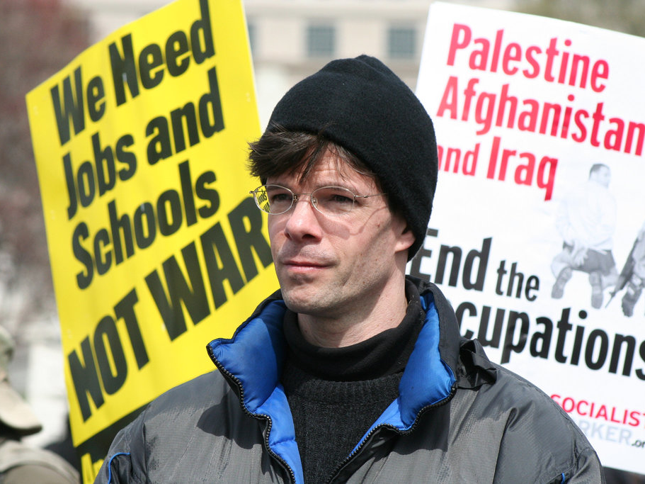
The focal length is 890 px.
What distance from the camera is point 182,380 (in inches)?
123

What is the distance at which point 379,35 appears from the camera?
167 feet

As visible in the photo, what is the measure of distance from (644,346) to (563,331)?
0.83 ft

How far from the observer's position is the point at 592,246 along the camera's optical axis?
2887 millimetres

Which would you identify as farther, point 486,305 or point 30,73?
point 30,73

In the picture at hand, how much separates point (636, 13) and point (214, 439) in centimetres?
3521

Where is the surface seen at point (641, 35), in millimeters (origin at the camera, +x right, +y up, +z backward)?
(11177, 7253, -31277)

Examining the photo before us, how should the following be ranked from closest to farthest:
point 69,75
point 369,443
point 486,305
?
point 369,443 < point 486,305 < point 69,75

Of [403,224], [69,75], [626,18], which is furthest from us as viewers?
[626,18]

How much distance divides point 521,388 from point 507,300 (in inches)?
36.6

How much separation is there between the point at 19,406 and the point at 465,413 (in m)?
2.33

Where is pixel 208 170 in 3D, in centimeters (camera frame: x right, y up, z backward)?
(-41, 26, -318)

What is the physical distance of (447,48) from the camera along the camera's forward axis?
9.98ft

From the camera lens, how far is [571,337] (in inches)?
113

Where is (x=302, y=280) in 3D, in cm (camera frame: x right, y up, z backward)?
(-5, -9, -214)

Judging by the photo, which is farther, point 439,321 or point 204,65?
point 204,65

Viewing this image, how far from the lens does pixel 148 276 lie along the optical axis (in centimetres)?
322

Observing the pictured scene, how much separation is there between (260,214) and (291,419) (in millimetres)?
1130

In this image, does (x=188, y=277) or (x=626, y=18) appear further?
(x=626, y=18)

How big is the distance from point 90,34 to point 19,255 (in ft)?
31.9

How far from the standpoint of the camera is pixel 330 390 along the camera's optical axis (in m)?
2.13

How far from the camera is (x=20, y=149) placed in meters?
25.5

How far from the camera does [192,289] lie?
3.17 meters
